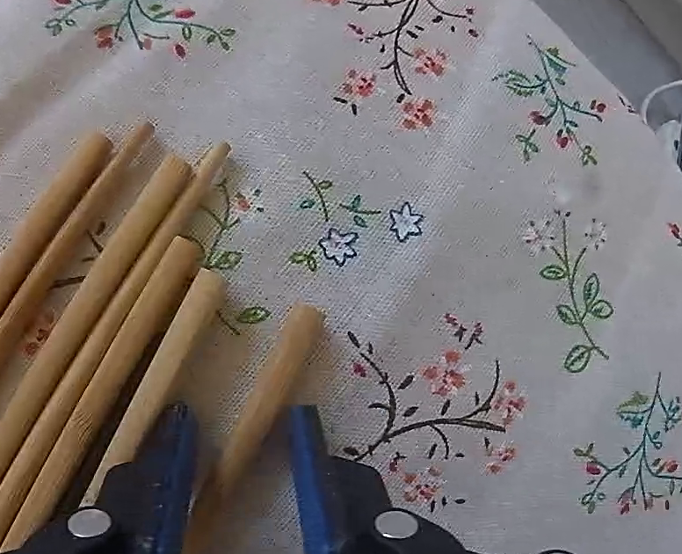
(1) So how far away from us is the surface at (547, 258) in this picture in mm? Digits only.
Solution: 147
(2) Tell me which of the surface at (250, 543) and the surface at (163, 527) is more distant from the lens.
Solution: surface at (250, 543)
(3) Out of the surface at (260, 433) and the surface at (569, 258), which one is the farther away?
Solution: surface at (569, 258)
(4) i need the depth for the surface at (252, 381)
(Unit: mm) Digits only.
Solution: 124
